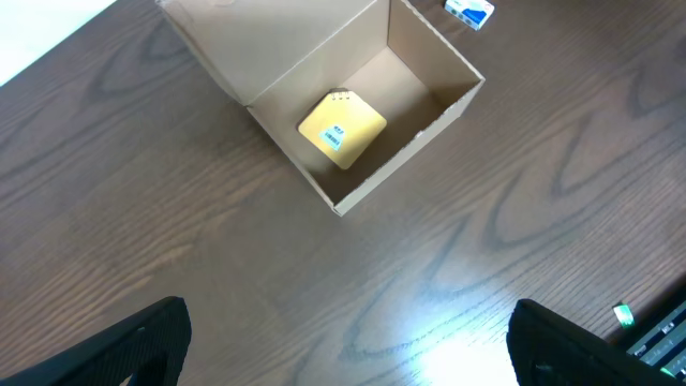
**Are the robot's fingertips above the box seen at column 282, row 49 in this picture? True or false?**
false

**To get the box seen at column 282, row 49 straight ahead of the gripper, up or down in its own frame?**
up

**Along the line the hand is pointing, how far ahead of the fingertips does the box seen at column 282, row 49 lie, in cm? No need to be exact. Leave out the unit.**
31

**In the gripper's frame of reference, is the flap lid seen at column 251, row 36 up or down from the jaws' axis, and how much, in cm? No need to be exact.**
up 6

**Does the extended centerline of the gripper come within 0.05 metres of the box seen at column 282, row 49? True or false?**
false

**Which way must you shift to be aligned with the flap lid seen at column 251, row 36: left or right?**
left

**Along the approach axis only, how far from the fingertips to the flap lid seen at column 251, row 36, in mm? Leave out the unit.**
323

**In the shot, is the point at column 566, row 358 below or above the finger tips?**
below

